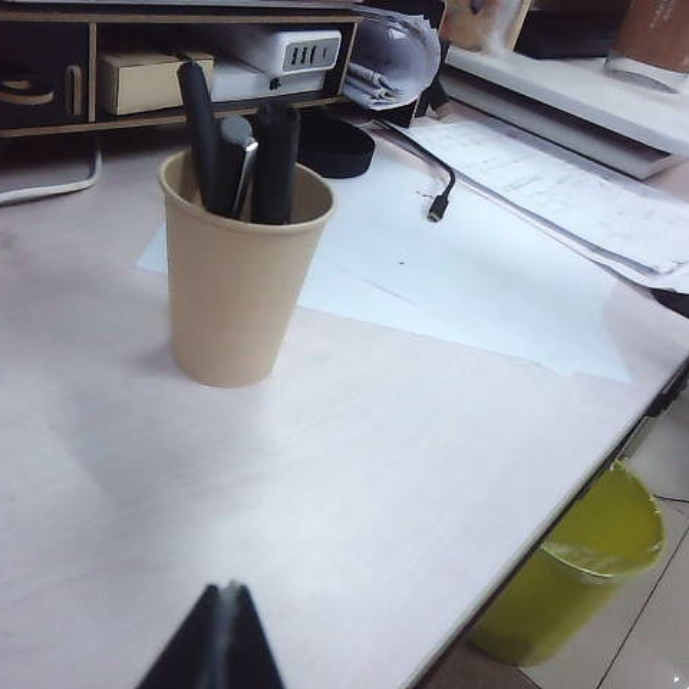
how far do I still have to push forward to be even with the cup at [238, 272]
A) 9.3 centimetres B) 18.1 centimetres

B)

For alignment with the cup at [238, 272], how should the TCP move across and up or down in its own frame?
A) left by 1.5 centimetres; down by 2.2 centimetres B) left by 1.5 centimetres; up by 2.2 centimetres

A)

